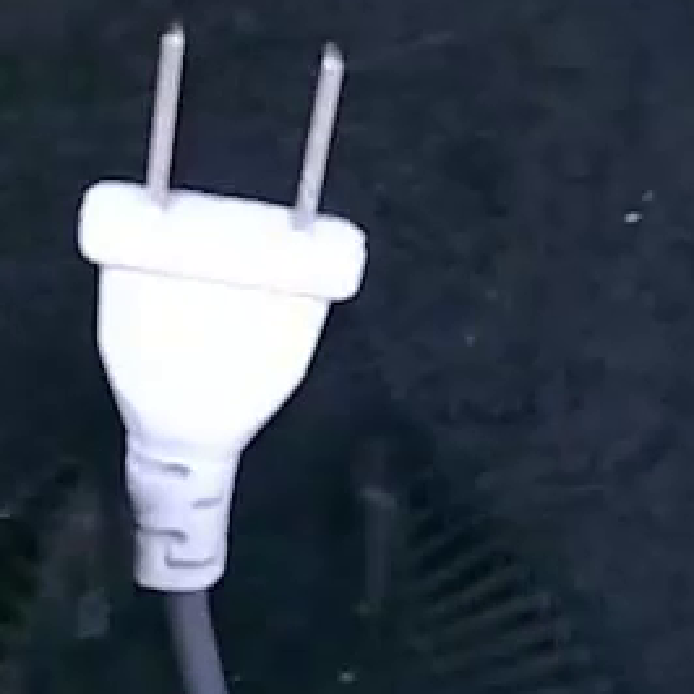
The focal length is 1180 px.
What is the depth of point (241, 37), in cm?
9.9
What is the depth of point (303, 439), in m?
0.114
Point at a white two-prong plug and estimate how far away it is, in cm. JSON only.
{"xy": [220, 283], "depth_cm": 10.0}
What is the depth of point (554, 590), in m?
0.100
